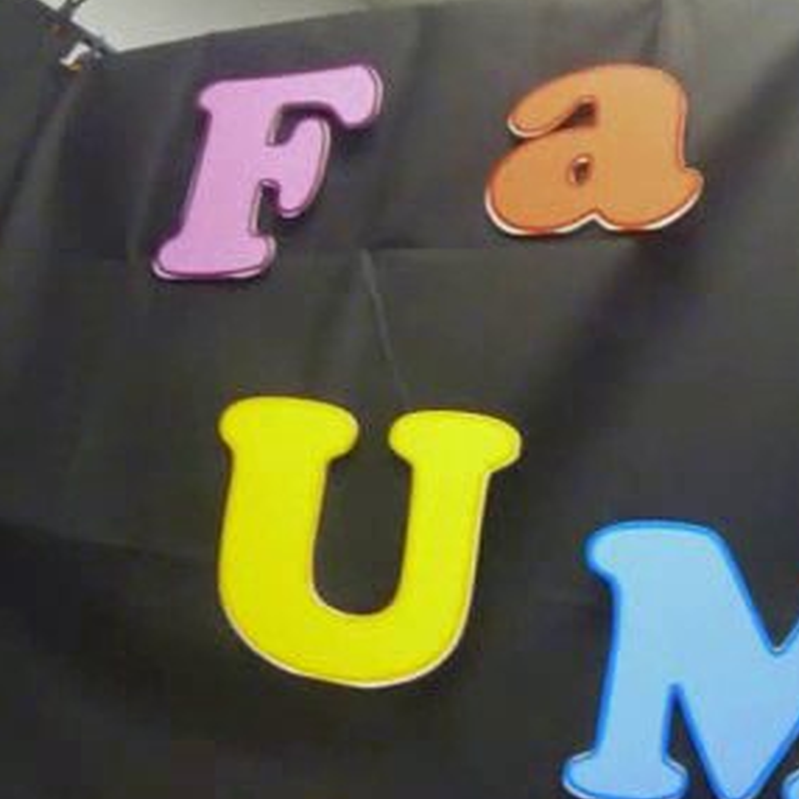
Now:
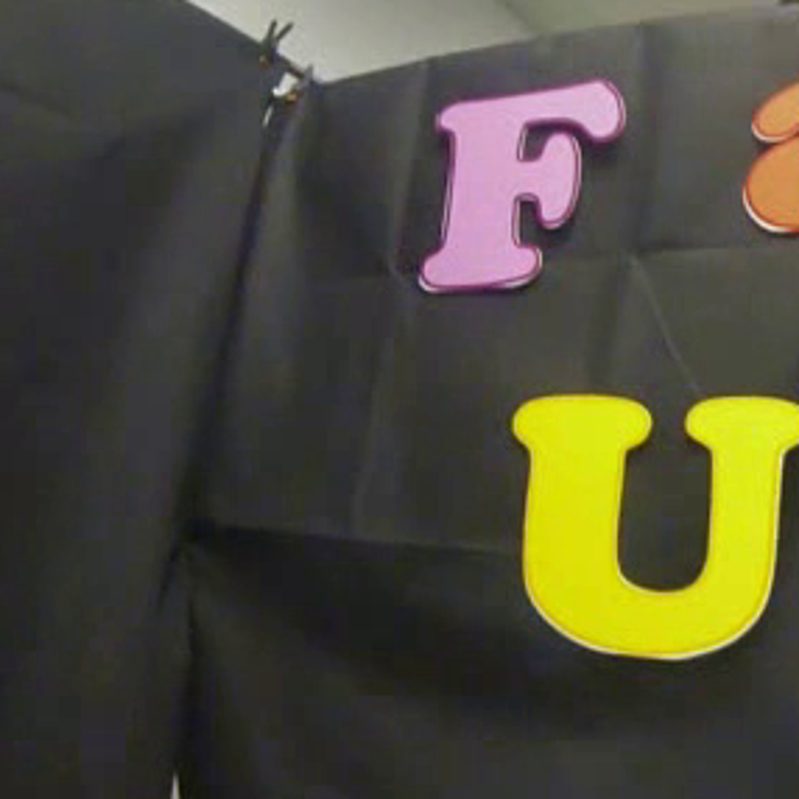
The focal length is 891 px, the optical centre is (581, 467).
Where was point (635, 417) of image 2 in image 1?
[340, 425]
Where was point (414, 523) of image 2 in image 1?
[120, 523]
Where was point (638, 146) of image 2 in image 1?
[390, 135]
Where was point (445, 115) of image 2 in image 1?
[206, 94]
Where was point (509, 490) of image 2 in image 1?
[210, 495]
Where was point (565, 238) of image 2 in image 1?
[301, 229]
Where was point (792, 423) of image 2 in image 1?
[501, 443]
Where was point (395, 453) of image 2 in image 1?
[109, 449]
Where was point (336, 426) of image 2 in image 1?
[56, 416]
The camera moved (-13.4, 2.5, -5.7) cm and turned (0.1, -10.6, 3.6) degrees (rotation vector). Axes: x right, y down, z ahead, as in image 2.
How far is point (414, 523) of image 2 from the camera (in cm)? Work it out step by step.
In image 1: (120, 523)
Lens distortion: too large to triangulate
Estimated depth ≈ 101.9 cm
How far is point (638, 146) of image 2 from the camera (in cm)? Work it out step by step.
In image 1: (390, 135)
Lens distortion: too large to triangulate
Estimated depth ≈ 100.7 cm
